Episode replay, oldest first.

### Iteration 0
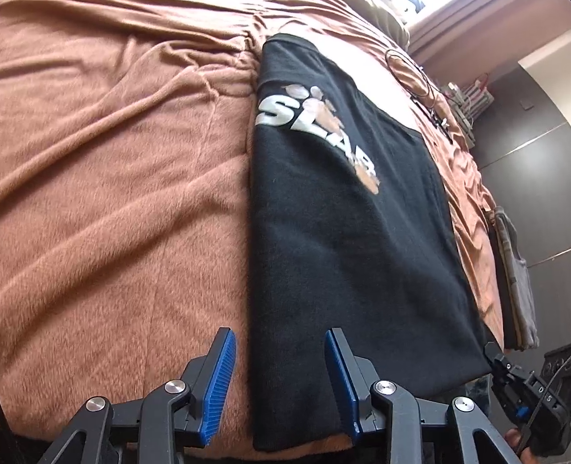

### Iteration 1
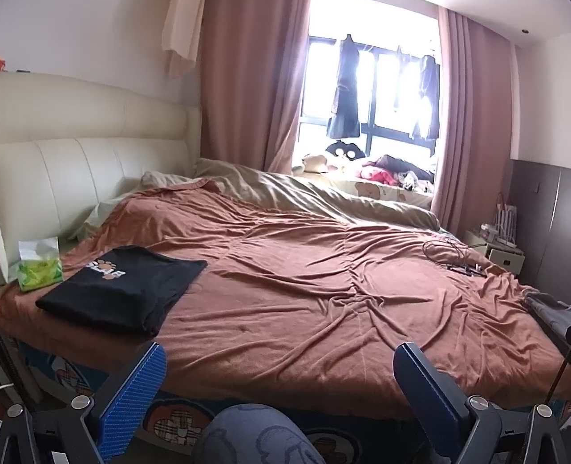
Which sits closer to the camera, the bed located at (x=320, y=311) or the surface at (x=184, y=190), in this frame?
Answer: Looks like the bed located at (x=320, y=311).
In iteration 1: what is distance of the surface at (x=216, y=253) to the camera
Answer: Estimated at 0.829 m.
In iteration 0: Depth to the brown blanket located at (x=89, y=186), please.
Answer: The depth is 0.105 m.
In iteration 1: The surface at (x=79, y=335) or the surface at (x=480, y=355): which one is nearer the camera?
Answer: The closer one is the surface at (x=79, y=335).
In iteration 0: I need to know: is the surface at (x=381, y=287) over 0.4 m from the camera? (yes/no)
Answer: No.
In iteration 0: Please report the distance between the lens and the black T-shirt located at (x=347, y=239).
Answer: Approximately 0.160 m.
